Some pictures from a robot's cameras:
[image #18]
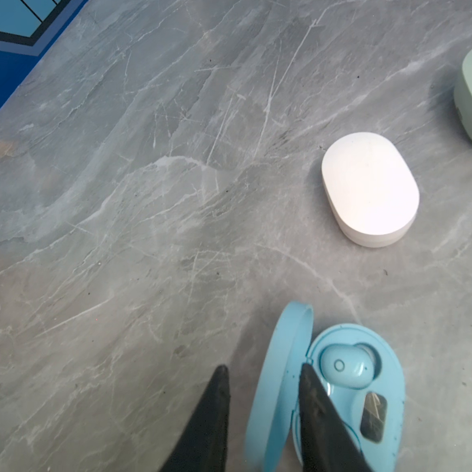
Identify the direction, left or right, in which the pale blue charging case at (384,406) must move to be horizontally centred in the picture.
left
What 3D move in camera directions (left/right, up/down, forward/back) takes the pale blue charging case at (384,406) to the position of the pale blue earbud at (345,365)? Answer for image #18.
1.3 centimetres left, 1.1 centimetres up, 0.7 centimetres forward
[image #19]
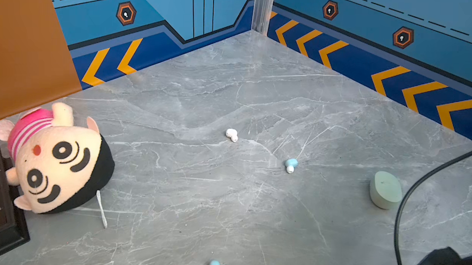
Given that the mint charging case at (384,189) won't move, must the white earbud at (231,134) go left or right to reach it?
right
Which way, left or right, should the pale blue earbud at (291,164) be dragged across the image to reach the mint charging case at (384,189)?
right
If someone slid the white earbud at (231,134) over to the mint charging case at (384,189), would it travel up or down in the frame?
down
